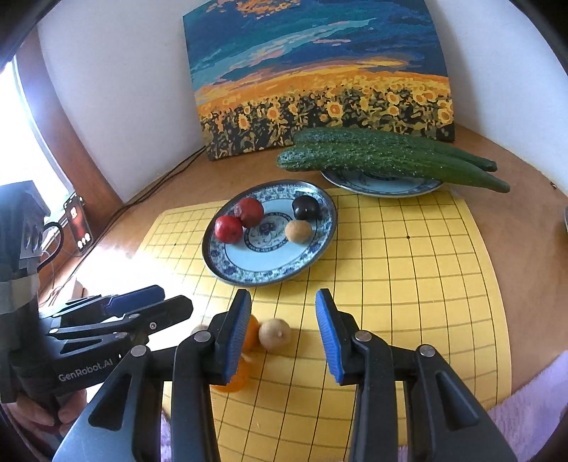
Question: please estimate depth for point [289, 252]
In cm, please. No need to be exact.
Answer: Depth: 21 centimetres.

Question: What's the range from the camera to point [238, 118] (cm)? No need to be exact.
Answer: It's 37 centimetres away.

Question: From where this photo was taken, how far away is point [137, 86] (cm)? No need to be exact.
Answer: The camera is 33 centimetres from point [137, 86].

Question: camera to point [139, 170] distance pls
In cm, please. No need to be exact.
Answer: Roughly 46 centimetres from the viewpoint.

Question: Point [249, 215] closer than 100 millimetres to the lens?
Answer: No.

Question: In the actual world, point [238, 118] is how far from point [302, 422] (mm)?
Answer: Looks like 454 millimetres.

